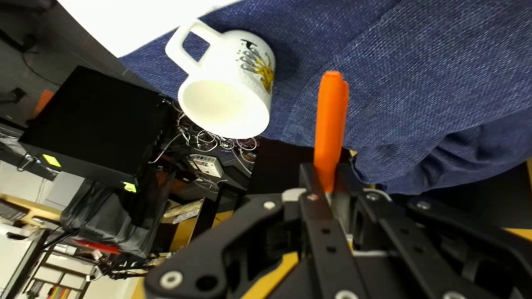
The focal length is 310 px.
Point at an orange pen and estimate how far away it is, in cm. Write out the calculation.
Pixel: (333, 96)
Edges: (315, 130), (343, 133)
Apparent size = √((343 - 315)² + (133 - 130)²) = 28 px
Actual size ≈ 1.4 cm
Distance from the camera = focal length × actual size / apparent size = 310 × 1.4 / 28 = 15.5 cm
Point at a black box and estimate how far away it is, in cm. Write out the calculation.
Pixel: (93, 133)
Edges: (79, 175), (113, 78)
Apparent size = √((113 - 79)² + (175 - 78)²) = 103 px
Actual size ≈ 53.9 cm
Distance from the camera = focal length × actual size / apparent size = 310 × 53.9 / 103 = 162.2 cm
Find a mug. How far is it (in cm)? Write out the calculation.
Pixel: (224, 94)
Edges: (211, 132), (223, 33)
Apparent size = √((223 - 211)² + (132 - 33)²) = 100 px
Actual size ≈ 10.3 cm
Distance from the camera = focal length × actual size / apparent size = 310 × 10.3 / 100 = 31.9 cm
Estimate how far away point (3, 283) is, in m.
2.830
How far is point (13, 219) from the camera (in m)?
1.637
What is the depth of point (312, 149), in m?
1.416
